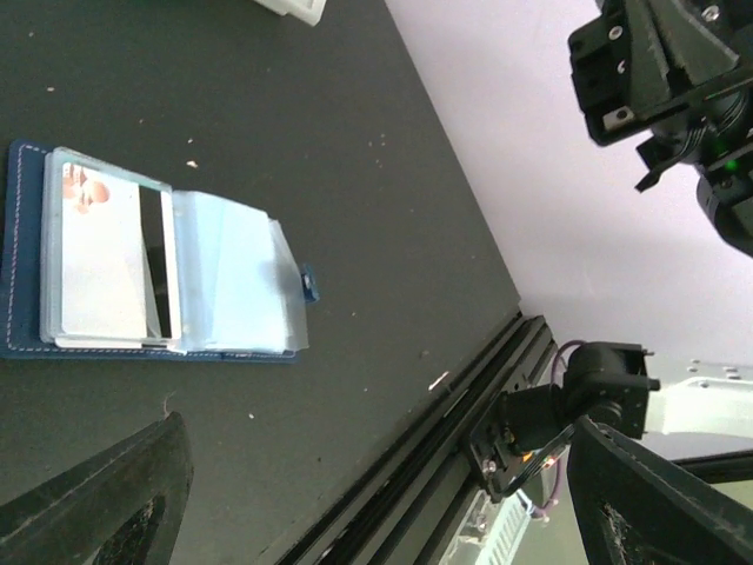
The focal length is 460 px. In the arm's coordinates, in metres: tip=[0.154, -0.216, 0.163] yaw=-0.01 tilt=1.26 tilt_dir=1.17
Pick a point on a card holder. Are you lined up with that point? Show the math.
Card holder: at (21, 341)
Where the gripper would land if lowered vertically: (69, 520)
Gap right in the picture ≈ -0.044 m
Gap up in the picture ≈ 0.058 m
Picture right, in the arm's axes = (cos(yaw), sin(yaw)) = (cos(-0.01), sin(-0.01)) = (1.000, -0.010)
Picture up, in the arm's axes = (-sin(yaw), cos(yaw)) = (0.010, 1.000)
Move = gap right × picture right + gap up × picture up = -0.044 × (1.000, -0.010) + 0.058 × (0.010, 1.000) = (-0.043, 0.058) m
Goal = tip + move = (0.154, -0.216) + (-0.043, 0.058) = (0.111, -0.158) m
Distance to move = √((-0.043)² + 0.058²) = 0.072 m
Lined up (within 0.02 m)? 0.072 ≥ 0.02, so no
